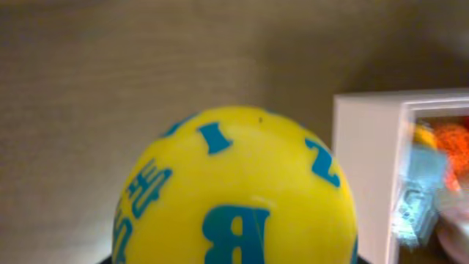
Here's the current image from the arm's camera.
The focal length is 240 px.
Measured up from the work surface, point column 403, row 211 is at 7 centimeters.
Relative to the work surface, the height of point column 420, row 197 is 7 centimeters.
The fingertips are 16 centimeters off the work surface.
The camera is 25 centimeters above the work surface.
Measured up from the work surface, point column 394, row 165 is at 9 centimeters.
